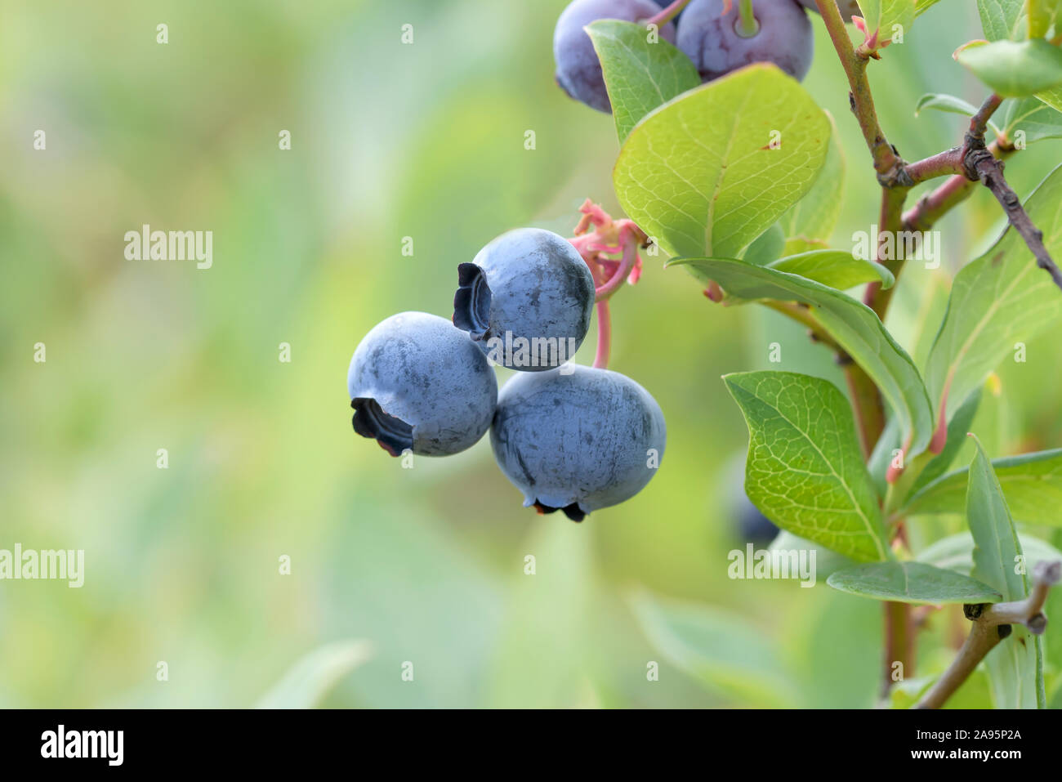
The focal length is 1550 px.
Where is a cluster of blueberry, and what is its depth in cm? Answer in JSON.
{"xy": [535, 407], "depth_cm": 14.2}
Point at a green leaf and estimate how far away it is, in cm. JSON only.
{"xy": [1009, 583], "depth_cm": 13.9}
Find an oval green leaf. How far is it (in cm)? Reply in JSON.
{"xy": [840, 328], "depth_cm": 14.4}
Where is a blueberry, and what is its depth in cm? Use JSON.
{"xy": [577, 439], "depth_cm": 14.2}
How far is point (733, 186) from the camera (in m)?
0.133
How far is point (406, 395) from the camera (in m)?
0.140
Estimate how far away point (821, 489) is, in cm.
14.8
